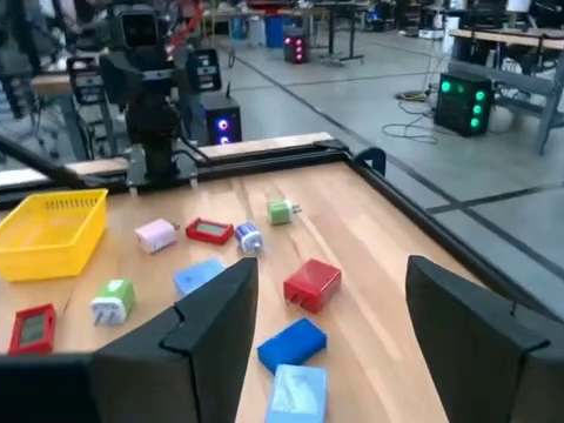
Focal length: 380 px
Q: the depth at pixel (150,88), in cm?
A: Close to 50.1 centimetres.
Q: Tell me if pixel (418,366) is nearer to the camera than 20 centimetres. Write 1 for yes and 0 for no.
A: 0
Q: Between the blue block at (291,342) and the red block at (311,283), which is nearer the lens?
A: Closer: the blue block
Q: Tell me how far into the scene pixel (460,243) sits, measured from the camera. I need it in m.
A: 0.504 metres from the camera.
